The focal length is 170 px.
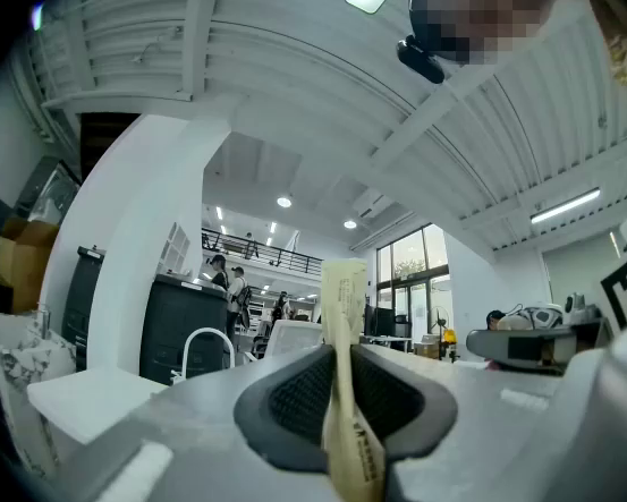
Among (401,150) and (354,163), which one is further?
(354,163)

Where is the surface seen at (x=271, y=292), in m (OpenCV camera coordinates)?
(-1.634, 1.608, 6.458)

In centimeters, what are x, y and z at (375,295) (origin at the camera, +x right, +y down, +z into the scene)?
(237.2, 170.5, 613.2)

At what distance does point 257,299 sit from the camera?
20.525 feet

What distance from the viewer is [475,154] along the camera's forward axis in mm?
1157

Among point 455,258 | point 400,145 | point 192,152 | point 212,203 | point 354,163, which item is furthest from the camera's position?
point 212,203

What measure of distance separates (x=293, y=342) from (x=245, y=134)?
169.7 cm

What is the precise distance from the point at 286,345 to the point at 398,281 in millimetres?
5239

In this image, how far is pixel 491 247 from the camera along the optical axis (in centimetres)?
247.9

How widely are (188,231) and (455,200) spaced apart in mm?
4190

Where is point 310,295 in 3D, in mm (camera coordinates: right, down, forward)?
(-152, 1766, 6695)

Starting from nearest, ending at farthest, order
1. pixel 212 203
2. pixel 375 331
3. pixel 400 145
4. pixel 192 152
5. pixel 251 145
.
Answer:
pixel 192 152 → pixel 400 145 → pixel 375 331 → pixel 251 145 → pixel 212 203

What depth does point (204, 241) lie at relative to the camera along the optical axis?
19.325ft

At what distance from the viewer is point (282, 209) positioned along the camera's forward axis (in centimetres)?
642.9

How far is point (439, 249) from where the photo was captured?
4.177 metres

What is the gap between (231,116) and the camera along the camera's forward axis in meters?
1.179

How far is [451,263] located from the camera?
3587 mm

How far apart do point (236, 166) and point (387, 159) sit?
5.398m

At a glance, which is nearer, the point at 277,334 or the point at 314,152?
the point at 277,334

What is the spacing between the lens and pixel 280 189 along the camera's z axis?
6.244 m

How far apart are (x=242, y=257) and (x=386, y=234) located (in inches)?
206.31

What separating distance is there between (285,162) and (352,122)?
4189 millimetres
